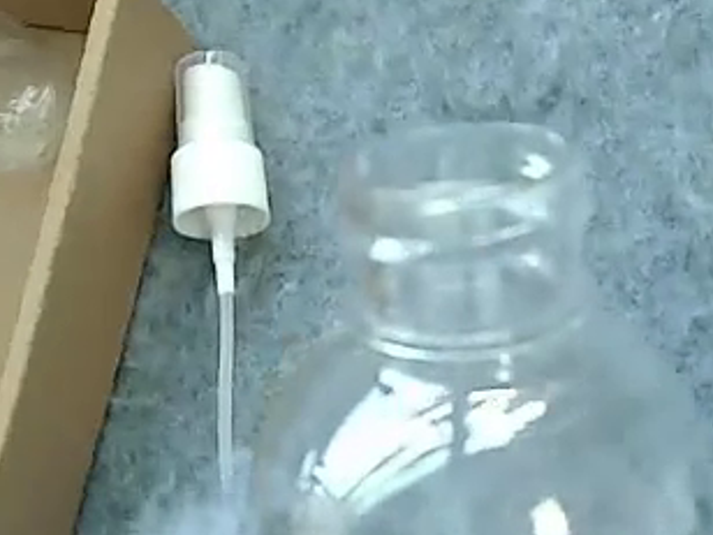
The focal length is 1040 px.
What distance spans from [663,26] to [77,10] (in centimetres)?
14.0

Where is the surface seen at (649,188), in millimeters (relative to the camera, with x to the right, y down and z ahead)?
(64, -17, 231)

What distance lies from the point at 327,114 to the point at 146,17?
4.7 cm

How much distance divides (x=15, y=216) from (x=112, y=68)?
66 mm

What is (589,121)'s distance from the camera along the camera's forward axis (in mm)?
238

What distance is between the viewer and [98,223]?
0.240 meters

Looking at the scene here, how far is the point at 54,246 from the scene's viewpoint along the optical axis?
22.7 cm

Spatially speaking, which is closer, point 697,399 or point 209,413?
point 697,399

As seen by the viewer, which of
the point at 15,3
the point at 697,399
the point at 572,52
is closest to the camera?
the point at 697,399

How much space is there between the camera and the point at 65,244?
0.231m

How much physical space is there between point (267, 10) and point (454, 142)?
6.4 cm

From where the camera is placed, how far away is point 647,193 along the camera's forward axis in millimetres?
231

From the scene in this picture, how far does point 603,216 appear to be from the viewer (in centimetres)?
23.3

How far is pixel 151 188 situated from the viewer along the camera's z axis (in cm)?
25.9

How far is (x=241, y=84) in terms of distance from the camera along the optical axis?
259 mm

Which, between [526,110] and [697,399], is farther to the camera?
[526,110]

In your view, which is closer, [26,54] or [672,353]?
[672,353]

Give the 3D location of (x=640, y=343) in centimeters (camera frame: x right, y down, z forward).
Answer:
(6.1, 1.6, 22.5)

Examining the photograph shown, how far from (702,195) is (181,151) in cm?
11.7

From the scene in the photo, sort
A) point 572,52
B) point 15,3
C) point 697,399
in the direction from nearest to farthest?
1. point 697,399
2. point 572,52
3. point 15,3

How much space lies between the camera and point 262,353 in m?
0.252

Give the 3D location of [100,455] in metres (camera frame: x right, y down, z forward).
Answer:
(-0.065, 0.047, 0.261)

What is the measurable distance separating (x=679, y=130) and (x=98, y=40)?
0.419ft
